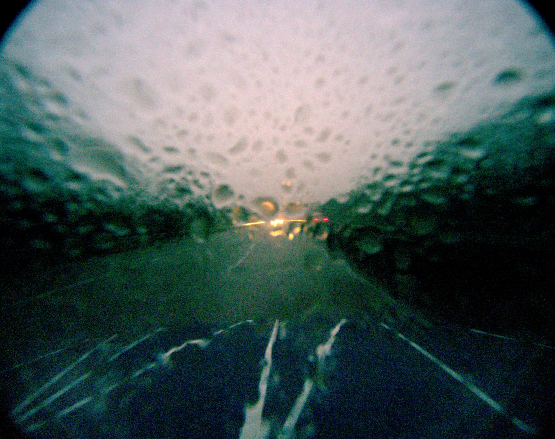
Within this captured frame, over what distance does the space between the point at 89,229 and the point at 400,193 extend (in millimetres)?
61548

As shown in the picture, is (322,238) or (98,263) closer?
(98,263)

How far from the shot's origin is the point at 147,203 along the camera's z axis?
4053cm

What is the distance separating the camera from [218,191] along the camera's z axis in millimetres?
67883

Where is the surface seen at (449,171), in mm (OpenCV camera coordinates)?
(37795, -11062, 43073)

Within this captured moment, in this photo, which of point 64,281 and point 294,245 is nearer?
point 64,281

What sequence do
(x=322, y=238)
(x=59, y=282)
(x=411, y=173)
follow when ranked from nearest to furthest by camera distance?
(x=59, y=282) < (x=322, y=238) < (x=411, y=173)

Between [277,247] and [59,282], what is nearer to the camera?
[59,282]

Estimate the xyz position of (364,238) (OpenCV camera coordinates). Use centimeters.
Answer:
(379, 74, 855)

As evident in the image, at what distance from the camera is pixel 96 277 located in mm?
6406

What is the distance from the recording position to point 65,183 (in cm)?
2480

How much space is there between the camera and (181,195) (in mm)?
50297

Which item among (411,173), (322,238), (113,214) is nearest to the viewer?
(322,238)

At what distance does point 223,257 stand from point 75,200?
47025 mm

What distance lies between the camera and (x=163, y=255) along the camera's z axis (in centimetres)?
1017

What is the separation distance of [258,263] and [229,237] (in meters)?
13.3

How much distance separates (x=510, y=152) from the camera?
31.6m

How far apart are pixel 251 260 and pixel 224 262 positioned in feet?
3.69

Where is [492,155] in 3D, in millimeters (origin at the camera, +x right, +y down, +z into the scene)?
(46442, -14251, 42387)

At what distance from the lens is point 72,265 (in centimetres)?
847

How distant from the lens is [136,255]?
10.6 m

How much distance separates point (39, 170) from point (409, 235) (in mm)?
35480

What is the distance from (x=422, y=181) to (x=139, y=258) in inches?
2051
